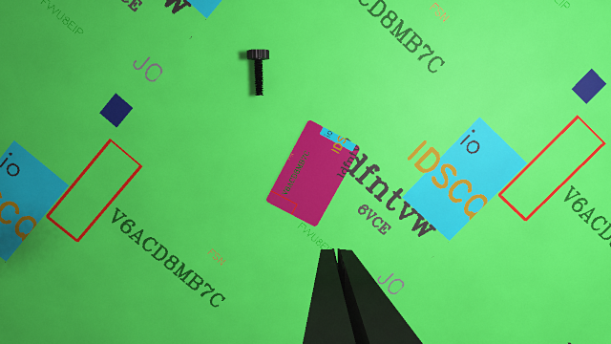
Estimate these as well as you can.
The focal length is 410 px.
In tool terms, how much left/right and up/down until the tool tip points at the bolt at (258, 66)? Answer in a sentence.
Answer:
To line the gripper up with the bolt at (258, 66), it should move 2.0 inches left and 3.6 inches up.
What does the arm have to do, in the gripper's frame, to bring its fingertips to the spot at (224, 120)? Answer in a sentence.
Answer:
From the current fingertip position, the spot at (224, 120) is reached by moving 3.3 inches left, 1.8 inches up and 9.5 inches forward.
Identify whether the spot at (539, 99) is left or right of the gripper in the image. Answer in a sentence.
Answer:
In this image, the spot at (539, 99) sits on the gripper's right.
What move in the gripper's own frame would carry the fingertips to the spot at (69, 92)? Answer in a sentence.
Answer:
Seen from the gripper's frame, the fingertips reach the spot at (69, 92) by moving 8.8 inches left, 2.8 inches up and 9.5 inches forward.
To aim at the spot at (539, 99), must I shift up or down in what my camera sees? Answer in a sentence.
Answer:
The gripper, to aim squarely at the spot at (539, 99), must move in the image up.
Is the fingertip distance to the card at (312, 173) shorter than 7 inches? Answer yes or no.
Answer:
No.
How far ahead of your fingertips is the bolt at (258, 66), counting only the way the gripper faces? Answer in a sentence.
Answer:
Projected onto the approach axis, the distance from the fingertips to the bolt at (258, 66) comes to 8.9 inches.
